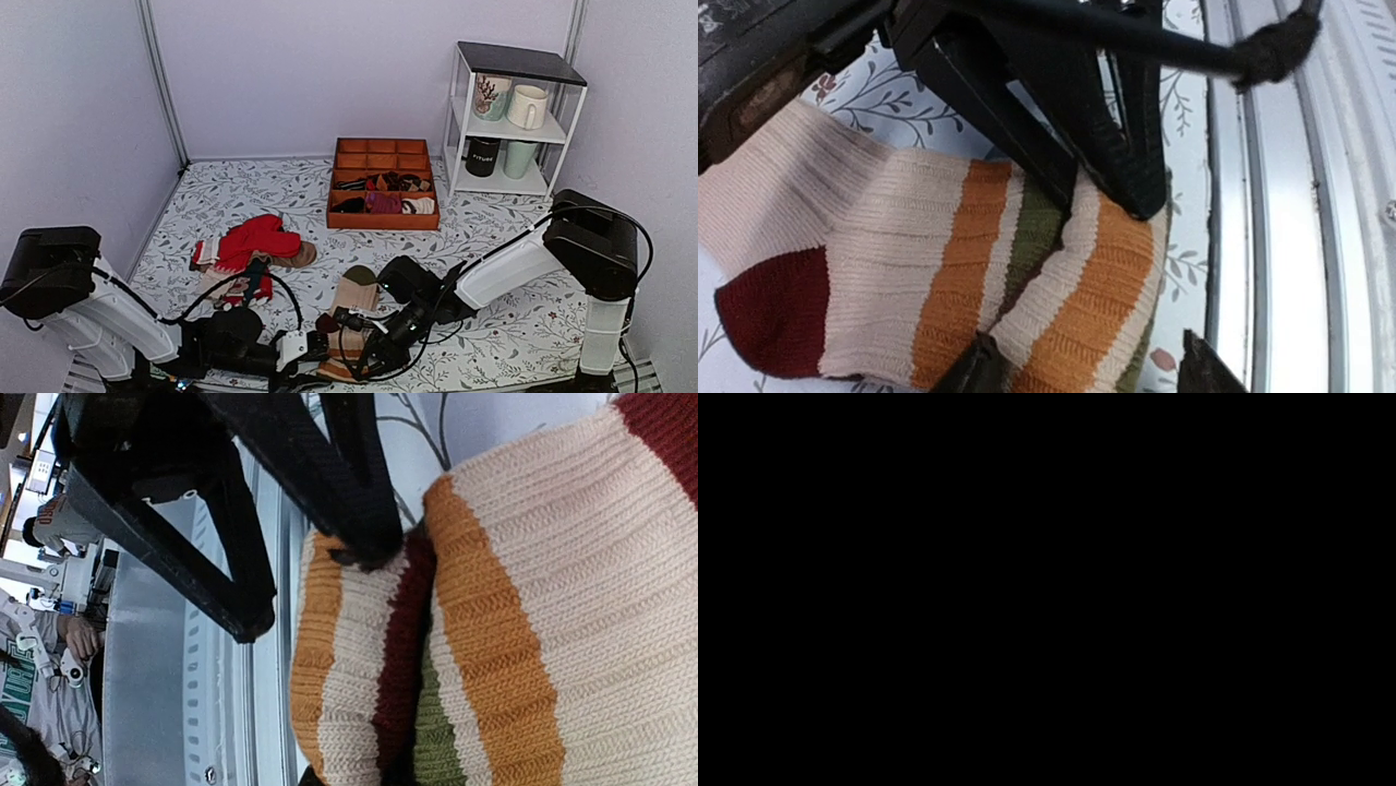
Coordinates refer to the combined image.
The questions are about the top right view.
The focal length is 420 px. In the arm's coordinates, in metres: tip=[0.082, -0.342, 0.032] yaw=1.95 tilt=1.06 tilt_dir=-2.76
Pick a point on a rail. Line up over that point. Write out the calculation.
Rail: at (1312, 224)
Going straight down, the gripper lands at: (1087, 357)
Error right in the image ≈ 0.084 m
Error up in the image ≈ 0.045 m
Image right, in the arm's axes = (cos(yaw), sin(yaw)) = (cos(1.95), sin(1.95)) = (-0.370, 0.929)
Image up, in the arm's axes = (-sin(yaw), cos(yaw)) = (-0.929, -0.370)
Move = error right × image right + error up × image up = 0.084 × (-0.370, 0.929) + 0.045 × (-0.929, -0.370) = (-0.073, 0.061) m
Goal = tip + move = (0.082, -0.342) + (-0.073, 0.061) = (0.009, -0.281) m
Distance to move = √((-0.073)² + 0.061²) = 0.095 m
Lined up to begin with (within 0.02 m)? 0.095 ≥ 0.02, so no
